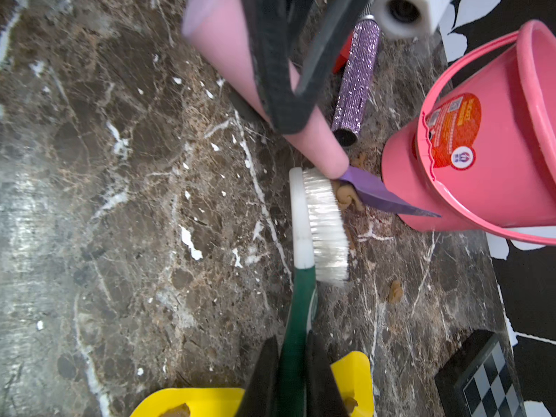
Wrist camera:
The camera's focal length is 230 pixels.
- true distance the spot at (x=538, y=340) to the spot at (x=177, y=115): 70 cm
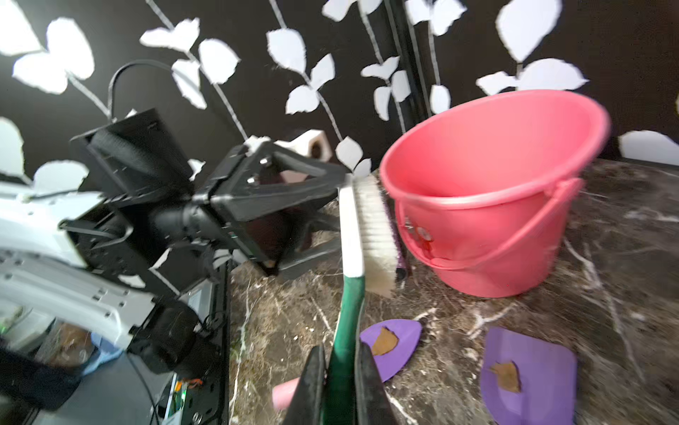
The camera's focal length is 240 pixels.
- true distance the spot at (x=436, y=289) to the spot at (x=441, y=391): 13 cm
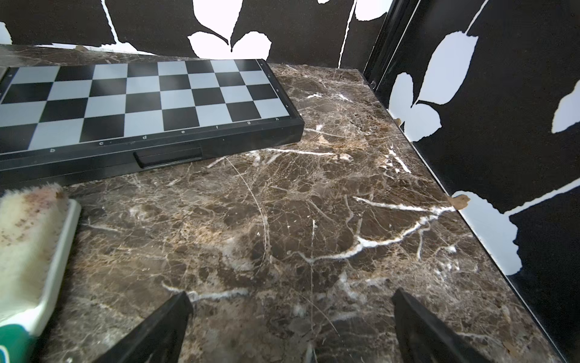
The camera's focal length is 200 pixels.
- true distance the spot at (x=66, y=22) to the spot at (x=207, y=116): 32 cm
